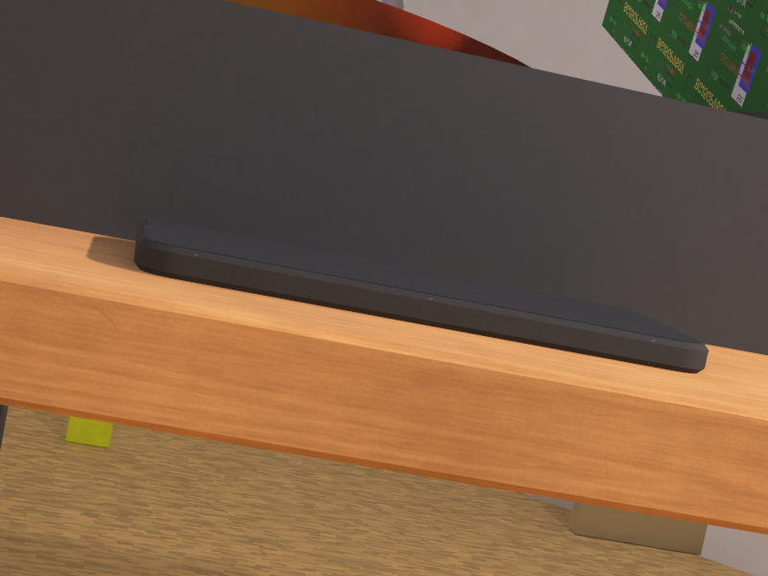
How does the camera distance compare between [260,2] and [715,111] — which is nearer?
[715,111]

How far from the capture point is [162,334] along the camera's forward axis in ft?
1.14

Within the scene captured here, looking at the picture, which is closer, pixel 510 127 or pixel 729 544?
pixel 510 127

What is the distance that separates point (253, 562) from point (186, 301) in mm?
2565

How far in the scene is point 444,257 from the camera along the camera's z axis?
0.49 metres

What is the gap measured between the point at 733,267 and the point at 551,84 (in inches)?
3.39

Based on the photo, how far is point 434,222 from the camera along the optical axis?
1.598ft

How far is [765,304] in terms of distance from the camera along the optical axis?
20.27 inches

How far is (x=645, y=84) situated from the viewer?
3.79 meters

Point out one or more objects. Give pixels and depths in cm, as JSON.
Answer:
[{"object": "phone", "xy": [412, 296], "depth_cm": 40.0}]

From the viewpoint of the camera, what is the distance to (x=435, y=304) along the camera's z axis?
40.1 cm

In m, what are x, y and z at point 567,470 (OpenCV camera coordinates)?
(0.043, 0.042, 0.364)

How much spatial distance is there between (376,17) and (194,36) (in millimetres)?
115

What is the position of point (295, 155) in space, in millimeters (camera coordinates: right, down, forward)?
(-27, -40, 475)

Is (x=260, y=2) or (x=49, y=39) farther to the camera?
(x=260, y=2)

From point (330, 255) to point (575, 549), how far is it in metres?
3.09

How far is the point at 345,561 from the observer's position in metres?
2.99

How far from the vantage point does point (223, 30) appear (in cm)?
46.5
